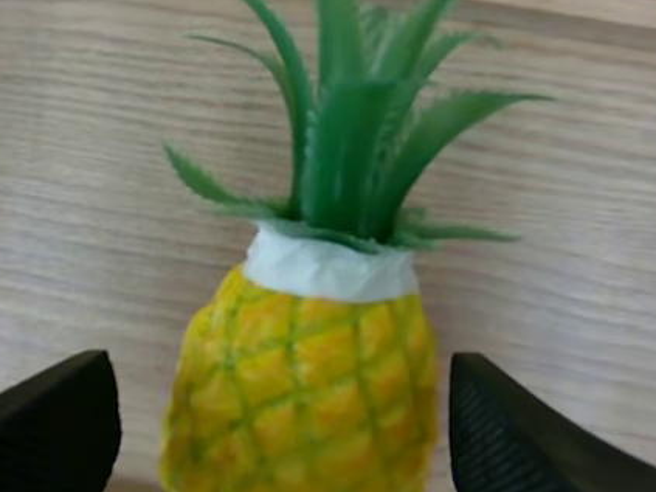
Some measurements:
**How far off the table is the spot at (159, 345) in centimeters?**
Its height is 0.0 cm.

